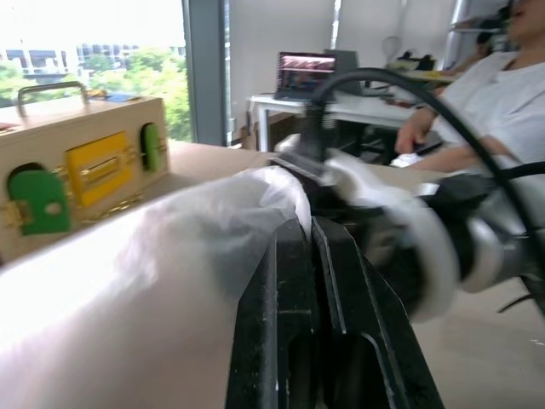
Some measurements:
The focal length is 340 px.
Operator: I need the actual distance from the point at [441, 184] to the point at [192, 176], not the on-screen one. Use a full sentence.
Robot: In the real scene, the point at [441, 184] and the point at [192, 176] are separated by 491 mm, point to point.
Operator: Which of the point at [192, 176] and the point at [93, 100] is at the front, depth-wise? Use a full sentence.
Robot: Of the point at [192, 176] and the point at [93, 100], the shallower in depth is the point at [93, 100].
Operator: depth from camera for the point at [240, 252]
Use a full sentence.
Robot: The estimated depth of the point at [240, 252] from the camera is 100 mm.
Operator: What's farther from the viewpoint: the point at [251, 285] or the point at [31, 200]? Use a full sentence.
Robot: Between the point at [31, 200] and the point at [251, 285], the one that lies farther from the camera is the point at [31, 200].
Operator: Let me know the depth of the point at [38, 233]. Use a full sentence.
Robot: Measured from the camera, the point at [38, 233] is 364 mm away.
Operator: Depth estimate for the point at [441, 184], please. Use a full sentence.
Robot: The point at [441, 184] has a depth from the camera of 152 mm.
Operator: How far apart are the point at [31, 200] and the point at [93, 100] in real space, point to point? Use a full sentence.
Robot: The segment joining the point at [31, 200] and the point at [93, 100] has a length of 196 mm.
